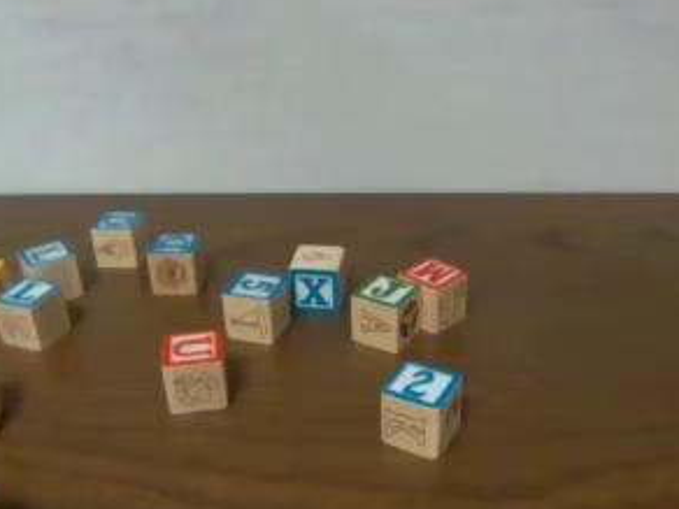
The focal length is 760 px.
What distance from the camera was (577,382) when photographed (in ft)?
1.296

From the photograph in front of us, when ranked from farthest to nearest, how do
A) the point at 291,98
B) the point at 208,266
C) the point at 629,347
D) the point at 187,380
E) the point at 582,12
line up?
the point at 291,98 → the point at 582,12 → the point at 208,266 → the point at 629,347 → the point at 187,380

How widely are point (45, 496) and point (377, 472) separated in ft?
0.497

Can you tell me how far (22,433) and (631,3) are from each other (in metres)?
0.490

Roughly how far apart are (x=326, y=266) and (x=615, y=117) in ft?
0.916

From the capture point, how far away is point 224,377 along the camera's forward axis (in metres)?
0.374

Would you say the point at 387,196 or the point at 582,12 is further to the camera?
the point at 387,196

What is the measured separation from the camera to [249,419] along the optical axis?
375 millimetres

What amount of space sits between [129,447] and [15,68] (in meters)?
0.381

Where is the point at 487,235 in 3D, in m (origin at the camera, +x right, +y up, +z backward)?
(0.106, 0.013, -0.550)

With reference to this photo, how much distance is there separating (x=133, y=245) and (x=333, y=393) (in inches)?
7.85

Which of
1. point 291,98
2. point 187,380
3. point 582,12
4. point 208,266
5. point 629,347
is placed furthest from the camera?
point 291,98

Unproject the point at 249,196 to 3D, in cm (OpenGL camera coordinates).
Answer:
(-7.5, 4.8, -62.9)

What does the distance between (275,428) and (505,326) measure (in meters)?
0.156

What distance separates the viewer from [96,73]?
1.976ft

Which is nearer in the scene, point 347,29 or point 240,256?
point 240,256

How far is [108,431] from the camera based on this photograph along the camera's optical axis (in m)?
0.369

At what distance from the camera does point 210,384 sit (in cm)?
37.4

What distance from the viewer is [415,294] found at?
1.388 ft

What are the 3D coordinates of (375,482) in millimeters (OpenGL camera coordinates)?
(16, -102, -334)

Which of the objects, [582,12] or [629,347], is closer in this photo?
[629,347]

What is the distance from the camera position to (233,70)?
594mm

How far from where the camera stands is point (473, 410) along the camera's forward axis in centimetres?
37.7
